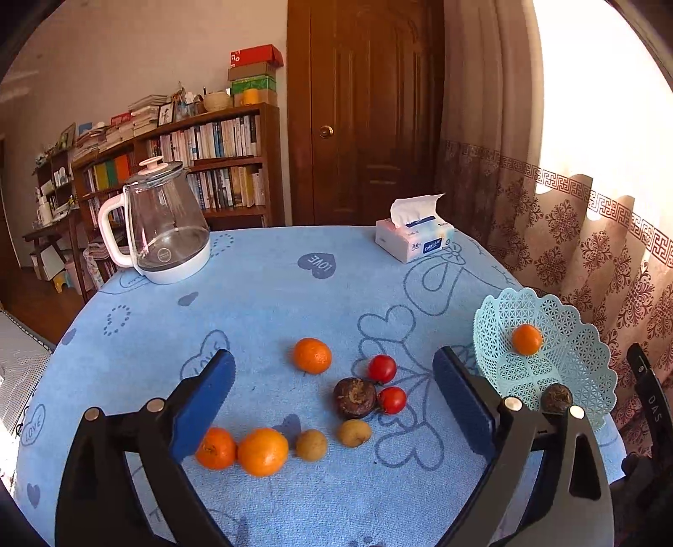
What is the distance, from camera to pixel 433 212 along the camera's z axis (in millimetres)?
465

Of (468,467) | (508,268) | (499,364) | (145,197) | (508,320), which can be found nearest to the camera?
(468,467)

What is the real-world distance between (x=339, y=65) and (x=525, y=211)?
110.5 centimetres

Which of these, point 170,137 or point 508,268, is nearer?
point 508,268

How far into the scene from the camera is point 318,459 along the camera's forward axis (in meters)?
0.172

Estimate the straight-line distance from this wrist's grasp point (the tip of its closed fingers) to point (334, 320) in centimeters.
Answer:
18.9

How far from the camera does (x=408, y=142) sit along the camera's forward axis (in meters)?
1.203

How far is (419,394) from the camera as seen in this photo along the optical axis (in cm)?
23.0

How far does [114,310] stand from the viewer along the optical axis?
0.987 feet

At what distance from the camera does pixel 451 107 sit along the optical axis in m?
0.862

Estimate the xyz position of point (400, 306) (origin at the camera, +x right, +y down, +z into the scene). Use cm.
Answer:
(8.9, 3.8, 33.8)

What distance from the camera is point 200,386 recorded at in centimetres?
7.9

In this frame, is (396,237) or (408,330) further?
(396,237)

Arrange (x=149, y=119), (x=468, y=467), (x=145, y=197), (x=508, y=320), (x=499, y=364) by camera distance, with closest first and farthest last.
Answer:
1. (x=468, y=467)
2. (x=499, y=364)
3. (x=508, y=320)
4. (x=145, y=197)
5. (x=149, y=119)

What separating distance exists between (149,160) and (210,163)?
94.4 centimetres

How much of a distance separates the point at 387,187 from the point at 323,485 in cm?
138.7

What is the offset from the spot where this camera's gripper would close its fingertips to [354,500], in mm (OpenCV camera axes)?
(16, 141, 17)

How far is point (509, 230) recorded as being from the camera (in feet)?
2.844

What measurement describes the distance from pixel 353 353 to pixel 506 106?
1077mm

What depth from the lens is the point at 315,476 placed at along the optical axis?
16.7cm

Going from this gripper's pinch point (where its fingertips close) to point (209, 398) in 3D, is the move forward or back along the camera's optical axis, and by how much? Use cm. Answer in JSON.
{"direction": "back", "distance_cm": 4.8}

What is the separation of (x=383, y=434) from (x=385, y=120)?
4.501ft

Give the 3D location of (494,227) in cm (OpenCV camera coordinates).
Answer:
(68.6, -21.8, 93.8)

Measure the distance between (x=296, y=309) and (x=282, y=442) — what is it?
185 mm

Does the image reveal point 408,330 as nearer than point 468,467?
No

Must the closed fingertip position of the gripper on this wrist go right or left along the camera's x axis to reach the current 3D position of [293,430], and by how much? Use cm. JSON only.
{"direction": "left", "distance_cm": 3.6}

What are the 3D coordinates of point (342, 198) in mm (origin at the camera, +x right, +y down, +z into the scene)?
(48, -439, 1391)
